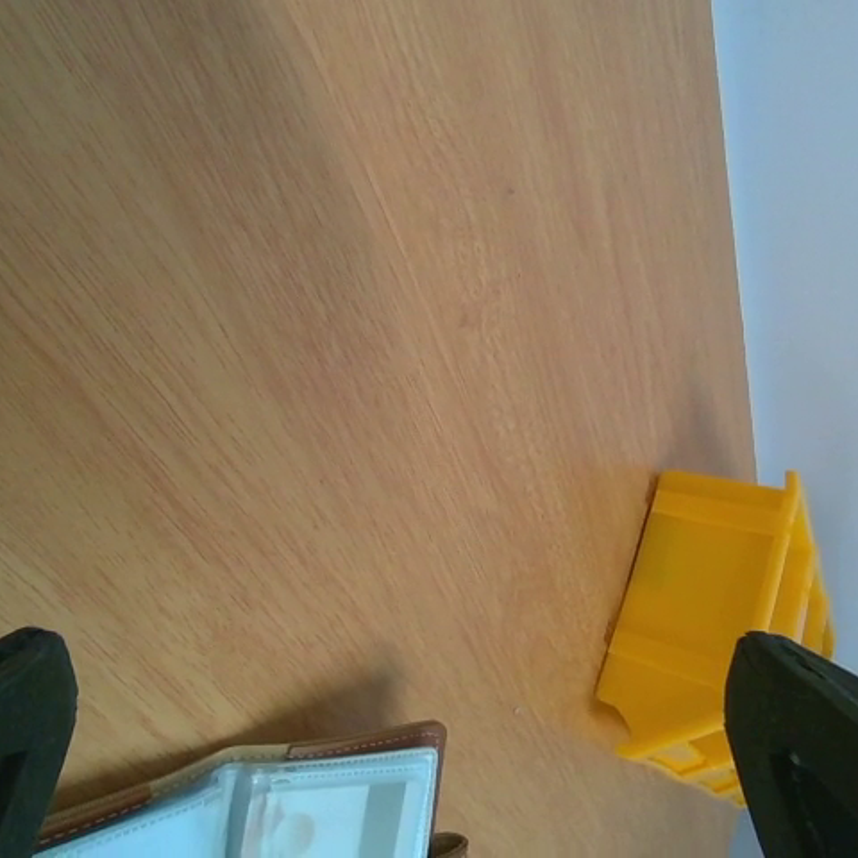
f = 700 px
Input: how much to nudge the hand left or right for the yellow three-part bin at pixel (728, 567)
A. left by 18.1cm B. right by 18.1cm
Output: B. right by 18.1cm
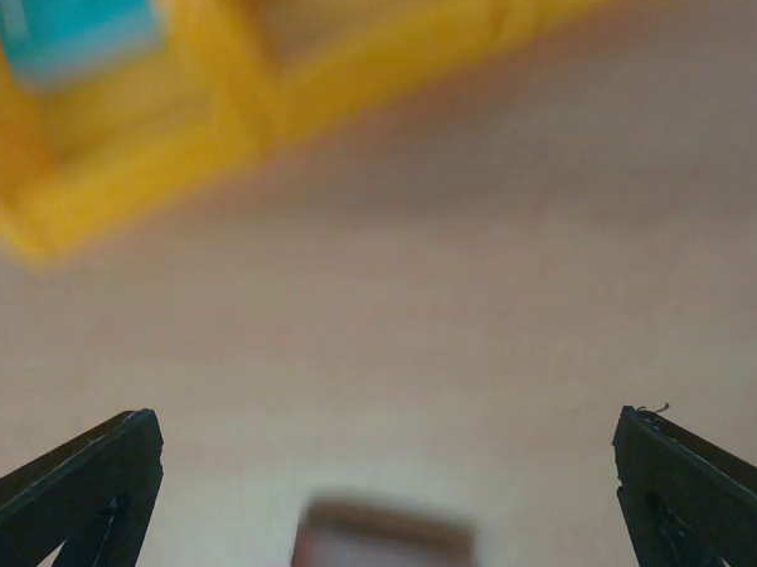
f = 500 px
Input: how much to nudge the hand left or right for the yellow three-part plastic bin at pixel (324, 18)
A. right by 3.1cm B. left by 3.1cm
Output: B. left by 3.1cm
